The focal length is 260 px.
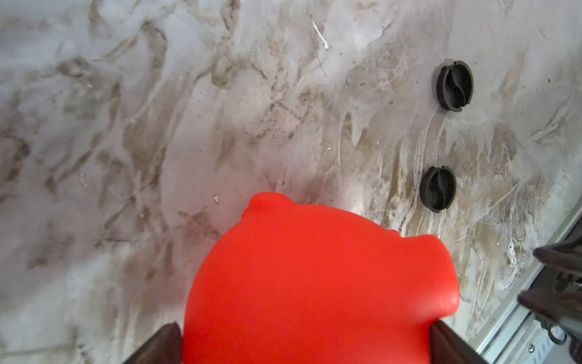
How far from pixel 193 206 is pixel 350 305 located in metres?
0.10

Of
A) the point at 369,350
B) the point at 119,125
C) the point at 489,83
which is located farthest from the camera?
the point at 489,83

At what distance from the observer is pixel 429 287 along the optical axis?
0.08 m

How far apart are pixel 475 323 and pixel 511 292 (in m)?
0.06

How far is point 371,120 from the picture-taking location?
182mm

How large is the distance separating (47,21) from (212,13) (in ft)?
0.22

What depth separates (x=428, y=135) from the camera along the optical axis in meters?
0.20

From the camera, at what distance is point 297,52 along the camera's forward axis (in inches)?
6.18

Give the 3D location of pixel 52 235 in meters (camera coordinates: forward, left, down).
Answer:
(0.124, 0.106, 0.022)

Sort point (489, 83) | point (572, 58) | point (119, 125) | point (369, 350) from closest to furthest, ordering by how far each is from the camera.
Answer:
point (369, 350)
point (119, 125)
point (489, 83)
point (572, 58)

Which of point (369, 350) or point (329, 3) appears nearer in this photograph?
point (369, 350)

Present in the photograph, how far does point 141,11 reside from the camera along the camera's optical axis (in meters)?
0.13

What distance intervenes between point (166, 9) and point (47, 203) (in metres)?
0.10

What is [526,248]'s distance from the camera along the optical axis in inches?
10.99

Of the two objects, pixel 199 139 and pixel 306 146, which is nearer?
pixel 199 139

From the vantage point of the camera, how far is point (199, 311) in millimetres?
86

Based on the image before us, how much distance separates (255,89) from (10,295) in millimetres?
141

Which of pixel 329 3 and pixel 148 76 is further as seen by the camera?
pixel 329 3

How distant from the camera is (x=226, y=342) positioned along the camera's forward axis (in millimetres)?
80

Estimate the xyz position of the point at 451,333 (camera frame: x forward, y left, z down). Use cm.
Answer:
(7.9, -5.0, 4.4)

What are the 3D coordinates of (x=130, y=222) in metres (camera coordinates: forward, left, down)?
(0.135, 0.078, 0.019)

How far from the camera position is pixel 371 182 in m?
0.19

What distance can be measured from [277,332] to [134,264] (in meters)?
0.10
